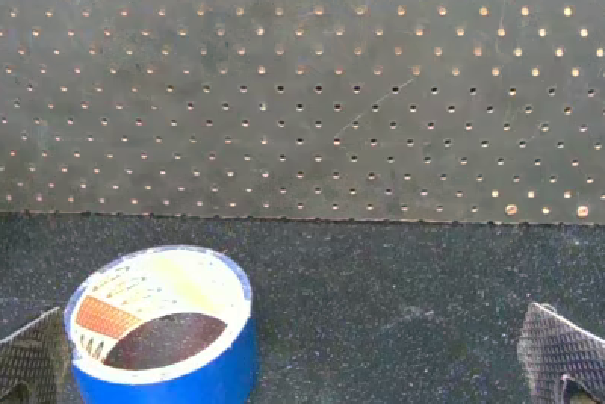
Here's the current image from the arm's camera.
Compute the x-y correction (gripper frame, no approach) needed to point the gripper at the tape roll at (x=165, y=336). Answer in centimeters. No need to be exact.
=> Move 8 centimeters left and 15 centimeters down.
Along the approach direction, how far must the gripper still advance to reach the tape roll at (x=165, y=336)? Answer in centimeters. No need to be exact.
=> 13 centimeters in the pointing direction.
